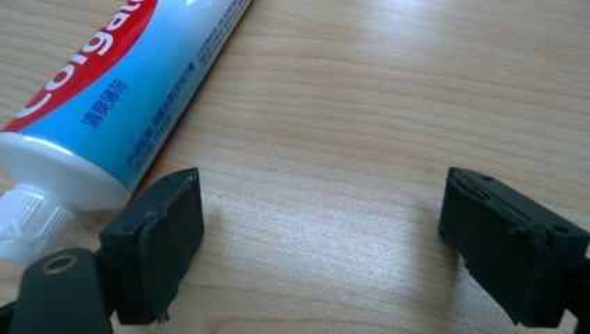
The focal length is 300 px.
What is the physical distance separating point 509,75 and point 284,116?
0.346ft

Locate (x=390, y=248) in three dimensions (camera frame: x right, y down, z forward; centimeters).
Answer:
(3.3, 2.8, 10.3)

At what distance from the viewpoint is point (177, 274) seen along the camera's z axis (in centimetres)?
7.1

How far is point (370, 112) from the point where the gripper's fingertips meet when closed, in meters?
0.041

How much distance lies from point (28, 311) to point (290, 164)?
85mm

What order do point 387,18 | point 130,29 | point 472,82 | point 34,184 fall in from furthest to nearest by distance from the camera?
1. point 387,18
2. point 472,82
3. point 130,29
4. point 34,184

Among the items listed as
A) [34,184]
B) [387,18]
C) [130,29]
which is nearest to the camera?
[34,184]

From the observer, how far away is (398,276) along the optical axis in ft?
0.324

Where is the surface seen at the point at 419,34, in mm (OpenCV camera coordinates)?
(63, -66, 151)

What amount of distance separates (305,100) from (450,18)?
93 mm

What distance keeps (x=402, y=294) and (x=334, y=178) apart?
0.045 meters

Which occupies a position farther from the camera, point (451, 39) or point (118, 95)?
point (451, 39)

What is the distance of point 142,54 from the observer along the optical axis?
10.1cm

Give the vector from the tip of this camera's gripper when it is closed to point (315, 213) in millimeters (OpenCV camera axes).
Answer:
(-1, 10, -4)

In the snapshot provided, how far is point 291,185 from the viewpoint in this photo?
113 millimetres

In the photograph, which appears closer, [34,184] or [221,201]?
[34,184]

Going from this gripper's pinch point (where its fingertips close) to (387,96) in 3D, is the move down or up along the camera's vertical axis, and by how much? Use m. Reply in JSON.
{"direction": "up", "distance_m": 0.037}

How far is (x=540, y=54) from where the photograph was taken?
14.4cm

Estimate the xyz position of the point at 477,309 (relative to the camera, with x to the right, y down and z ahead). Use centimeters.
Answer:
(5.7, 4.5, 9.4)

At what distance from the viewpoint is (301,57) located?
144 mm

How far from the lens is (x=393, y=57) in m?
0.144

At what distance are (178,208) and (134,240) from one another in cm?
1.7

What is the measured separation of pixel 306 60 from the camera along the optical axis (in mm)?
143

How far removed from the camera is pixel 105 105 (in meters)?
0.088

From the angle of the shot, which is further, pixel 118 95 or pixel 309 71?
pixel 309 71

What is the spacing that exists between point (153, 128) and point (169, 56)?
0.090 ft

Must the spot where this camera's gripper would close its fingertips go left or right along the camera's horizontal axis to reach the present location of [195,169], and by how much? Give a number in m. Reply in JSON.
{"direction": "left", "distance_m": 0.037}
